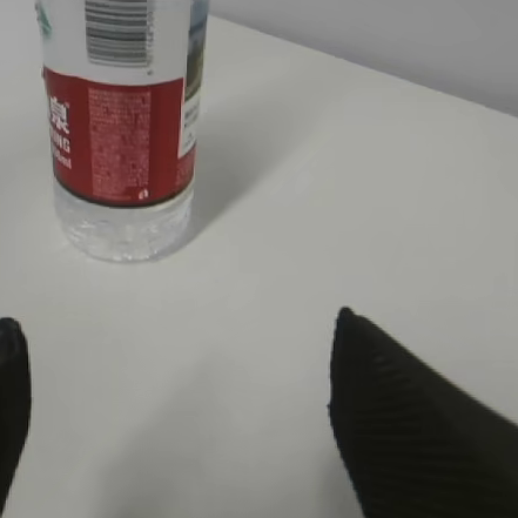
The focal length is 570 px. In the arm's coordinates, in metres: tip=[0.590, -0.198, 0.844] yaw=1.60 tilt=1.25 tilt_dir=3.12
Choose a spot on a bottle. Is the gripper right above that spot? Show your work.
Bottle: at (122, 35)
Where the gripper would land: (144, 510)
Gap right in the image ≈ -0.020 m
Gap up in the image ≈ 0.109 m
Image right, in the arm's axes = (cos(yaw), sin(yaw)) = (cos(1.60), sin(1.60)) = (-0.029, 1.000)
Image up, in the arm's axes = (-sin(yaw), cos(yaw)) = (-1.000, -0.029)
Move = gap right * image right + gap up * image up = -0.020 * (-0.029, 1.000) + 0.109 * (-1.000, -0.029) = (-0.108, -0.023) m
New position = tip + move = (0.590, -0.198) + (-0.108, -0.023) = (0.482, -0.221) m
Distance to move = sqrt((-0.108)^2 + (-0.023)^2) = 0.110 m
Lined up (within 0.02 m)? 0.110 >= 0.02, so no
